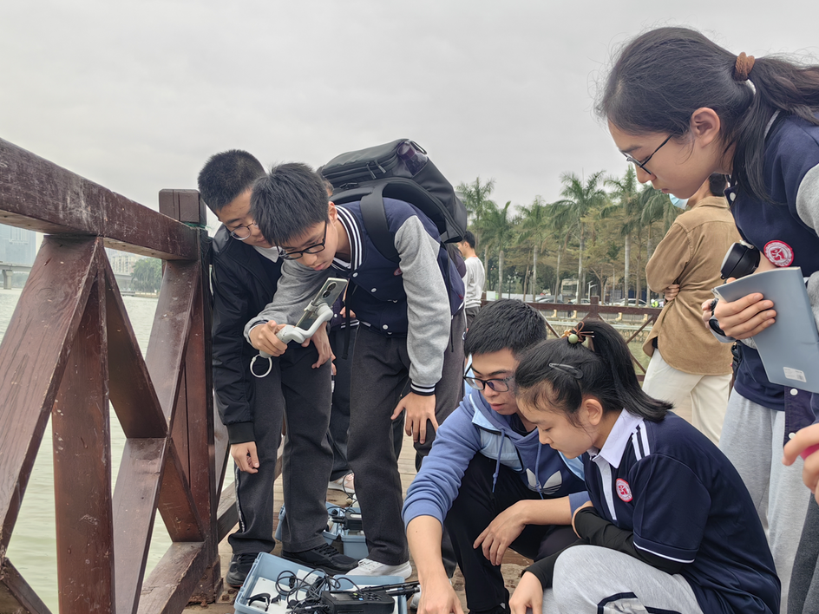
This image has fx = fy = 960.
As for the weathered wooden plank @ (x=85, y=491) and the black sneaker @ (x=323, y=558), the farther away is the black sneaker.
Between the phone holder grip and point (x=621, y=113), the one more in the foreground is point (x=621, y=113).
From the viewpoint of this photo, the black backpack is 280 centimeters away.
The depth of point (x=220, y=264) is 277 centimeters.
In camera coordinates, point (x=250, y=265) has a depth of 281 centimeters.
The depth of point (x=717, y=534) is 198 centimeters.
